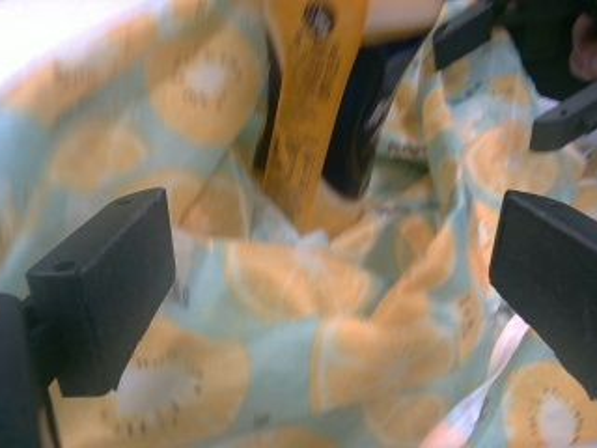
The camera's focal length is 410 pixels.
Q: Camera distance of point (474, 23)? Roughly is fine.
A: 225 mm
Q: Range to the bottle seen at (312, 111)? Roughly is fine.
A: 148 mm
Q: is point (338, 202) further away than 240 mm from cam
(Y/N)
A: N
Q: Does point (493, 310) appear deeper in the image than point (90, 232)? (Y/N)
A: Y
Q: How do point (163, 17) and point (500, 357) compare, which is closer to the camera?
A: Point (163, 17)
Q: Looking at this photo, what's the depth of point (357, 200)? Roughly is fine.
A: 185 mm
Q: how far away is point (357, 200) from the bottle seen at (312, 111)
Roughly is fine.
A: 53 mm
